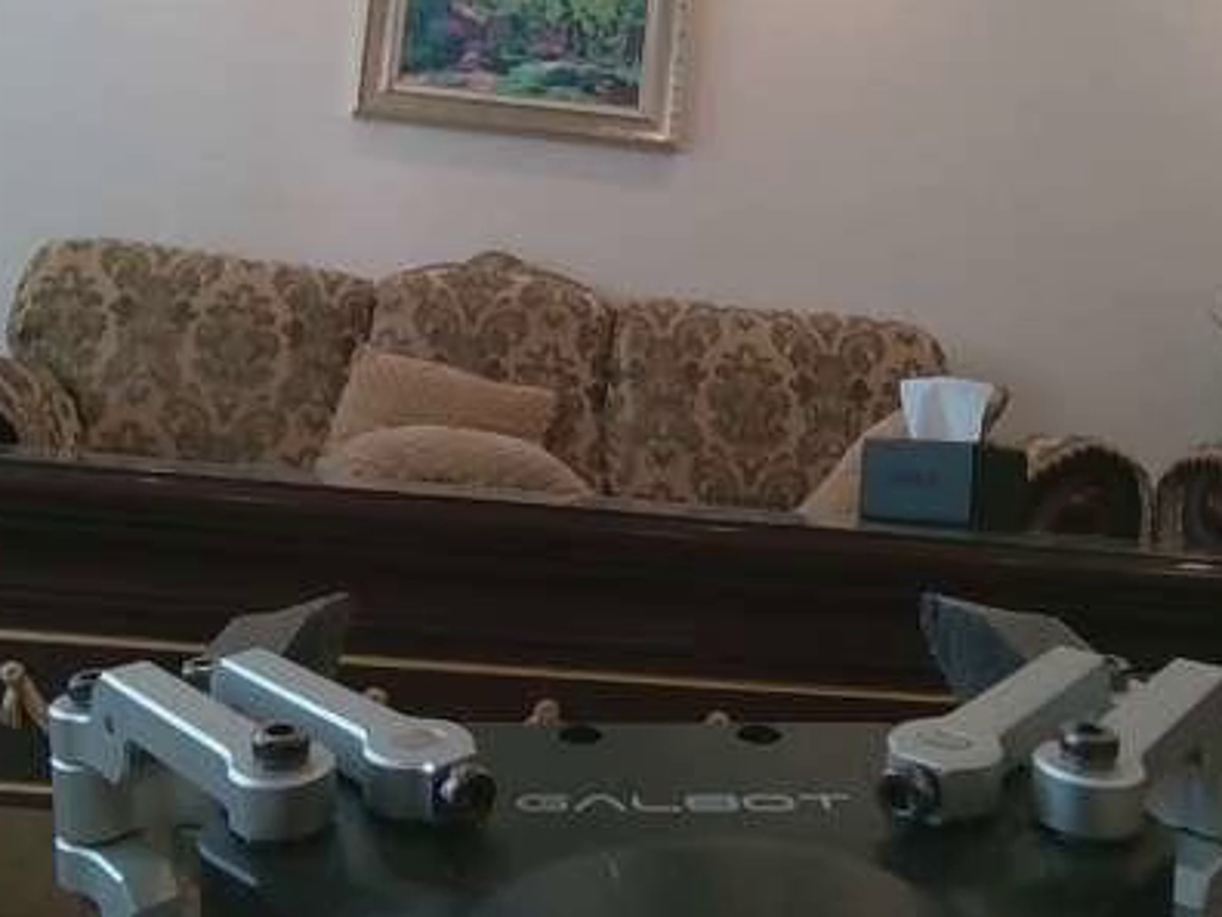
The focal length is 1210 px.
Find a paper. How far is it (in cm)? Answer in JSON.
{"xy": [942, 409], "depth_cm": 122.6}
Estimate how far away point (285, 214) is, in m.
2.930
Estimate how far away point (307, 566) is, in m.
0.746
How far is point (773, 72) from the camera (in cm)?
308.2
